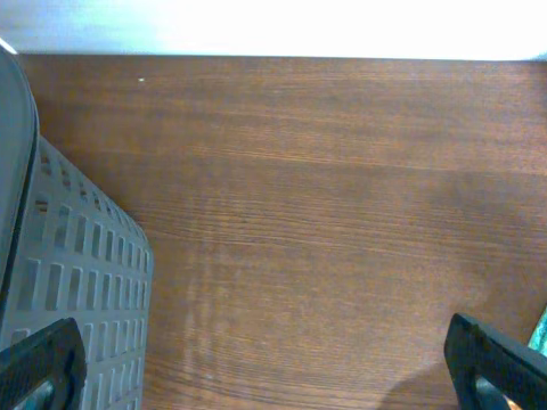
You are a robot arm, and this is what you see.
Must the end effector translate rightward to align with the grey perforated plastic basket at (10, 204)? Return a boolean.
=> false
Along the approach vector, what's the offset from the TCP to the grey perforated plastic basket? Use centimeters. Tell me briefly.
=> 7.9cm forward.
